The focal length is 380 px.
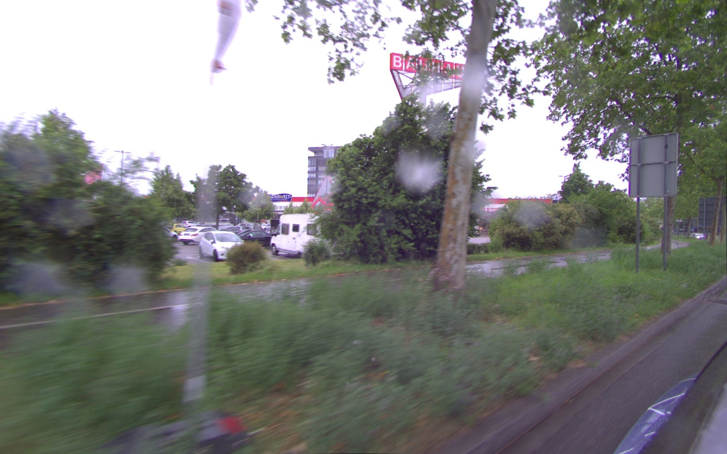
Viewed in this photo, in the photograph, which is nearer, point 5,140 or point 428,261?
point 428,261

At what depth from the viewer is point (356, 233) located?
13.1 meters

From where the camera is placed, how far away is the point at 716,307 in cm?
723

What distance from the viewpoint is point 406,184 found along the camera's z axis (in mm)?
15216

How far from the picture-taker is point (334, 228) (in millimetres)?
13874

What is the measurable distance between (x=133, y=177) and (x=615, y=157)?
21056mm

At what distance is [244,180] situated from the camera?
35.5 meters

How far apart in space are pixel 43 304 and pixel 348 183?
30.4 ft

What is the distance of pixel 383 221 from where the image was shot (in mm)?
13783

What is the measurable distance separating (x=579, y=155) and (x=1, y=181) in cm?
2035

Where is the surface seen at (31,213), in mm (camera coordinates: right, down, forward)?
(-6654, -172, 7647)

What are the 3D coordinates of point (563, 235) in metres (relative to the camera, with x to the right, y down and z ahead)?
(13.17, 0.79, 24.16)

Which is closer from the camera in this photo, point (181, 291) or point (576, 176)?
point (181, 291)

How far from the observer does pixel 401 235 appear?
16694 mm

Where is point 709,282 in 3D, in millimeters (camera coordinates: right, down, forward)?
(8361, 1368, 8973)

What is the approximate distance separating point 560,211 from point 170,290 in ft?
81.6

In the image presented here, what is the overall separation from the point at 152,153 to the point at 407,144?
9248mm

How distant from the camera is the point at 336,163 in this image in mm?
17217

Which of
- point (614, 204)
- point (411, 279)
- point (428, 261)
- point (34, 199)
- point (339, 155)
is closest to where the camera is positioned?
point (428, 261)

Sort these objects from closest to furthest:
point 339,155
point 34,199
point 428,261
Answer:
point 428,261, point 34,199, point 339,155

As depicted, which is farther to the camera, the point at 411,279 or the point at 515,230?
the point at 515,230

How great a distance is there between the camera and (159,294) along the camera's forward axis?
27.6 feet

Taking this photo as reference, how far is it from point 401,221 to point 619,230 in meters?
31.9
